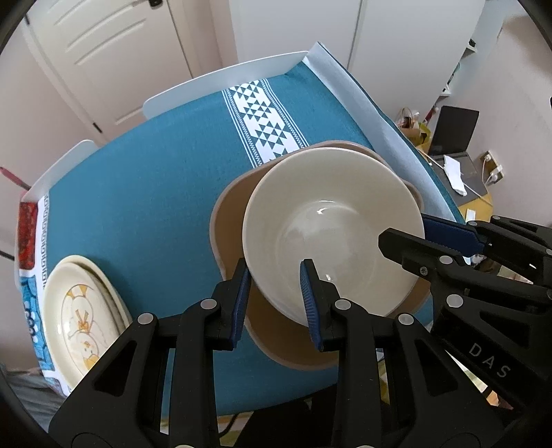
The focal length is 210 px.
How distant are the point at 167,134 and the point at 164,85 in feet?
3.943

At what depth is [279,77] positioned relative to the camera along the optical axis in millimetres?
312

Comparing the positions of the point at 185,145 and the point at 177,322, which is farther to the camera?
the point at 185,145

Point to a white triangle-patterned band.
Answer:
[262, 124]

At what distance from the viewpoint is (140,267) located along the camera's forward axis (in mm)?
198

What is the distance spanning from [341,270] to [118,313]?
23.6 cm

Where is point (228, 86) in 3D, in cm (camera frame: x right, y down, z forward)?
(-7.6, -21.7, 30.0)

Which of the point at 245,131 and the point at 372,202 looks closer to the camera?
the point at 372,202

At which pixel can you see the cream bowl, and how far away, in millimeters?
[333,227], 154 millimeters

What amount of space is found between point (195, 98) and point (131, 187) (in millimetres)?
180

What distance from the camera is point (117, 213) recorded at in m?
0.222

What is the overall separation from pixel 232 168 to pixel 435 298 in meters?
0.234

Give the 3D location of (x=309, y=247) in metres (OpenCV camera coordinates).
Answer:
(0.025, 0.023, 0.152)

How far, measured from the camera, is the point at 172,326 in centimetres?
6.8

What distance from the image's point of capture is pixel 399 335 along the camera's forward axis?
5.7 centimetres

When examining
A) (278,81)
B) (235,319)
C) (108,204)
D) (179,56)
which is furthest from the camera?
(179,56)

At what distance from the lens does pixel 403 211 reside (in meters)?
0.133

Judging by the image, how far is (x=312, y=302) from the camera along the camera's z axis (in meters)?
0.087

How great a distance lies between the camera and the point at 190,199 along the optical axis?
0.230m

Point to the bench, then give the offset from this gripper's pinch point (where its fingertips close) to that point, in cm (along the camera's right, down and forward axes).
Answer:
(145, 179), offset (-17.1, -8.3, 11.0)
